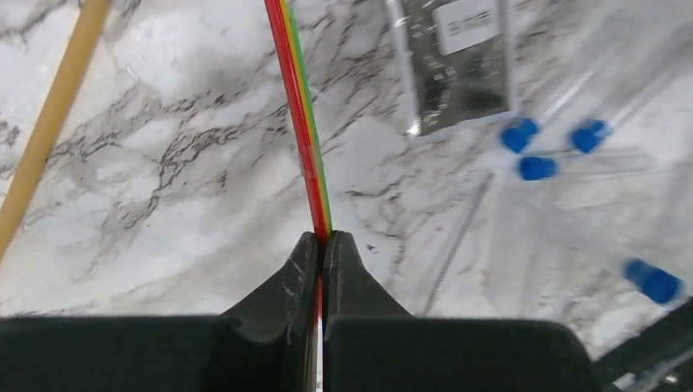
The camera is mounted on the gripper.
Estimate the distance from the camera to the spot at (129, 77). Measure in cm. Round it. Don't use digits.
seventeen centimetres

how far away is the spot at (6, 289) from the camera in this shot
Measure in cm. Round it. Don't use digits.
nineteen centimetres

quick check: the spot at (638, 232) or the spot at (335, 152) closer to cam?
the spot at (335, 152)

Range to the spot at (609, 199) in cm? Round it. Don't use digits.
twenty-six centimetres

